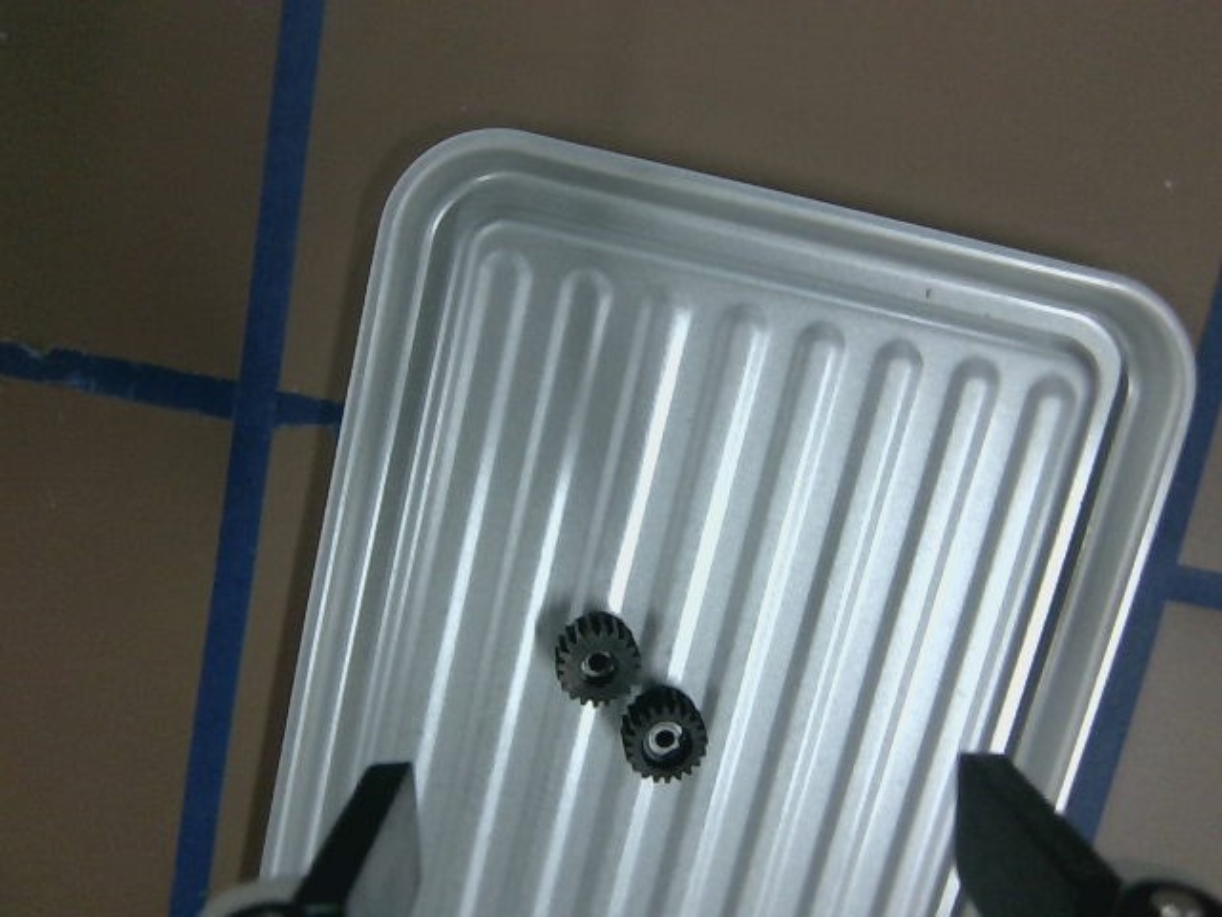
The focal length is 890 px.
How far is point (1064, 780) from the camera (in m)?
0.24
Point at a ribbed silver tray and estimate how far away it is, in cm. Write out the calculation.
Position in the image: (480, 383)
Endpoints: (326, 512), (1096, 704)
Size in the image = sqrt((1096 - 326)^2 + (704 - 512)^2) = 794 px
Physical size ≈ 20.5 cm
Depth = focal length * physical size / size in the image = 890 * 20.5 / 794 = 23.0 cm
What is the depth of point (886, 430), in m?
0.23
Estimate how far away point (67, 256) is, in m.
0.22
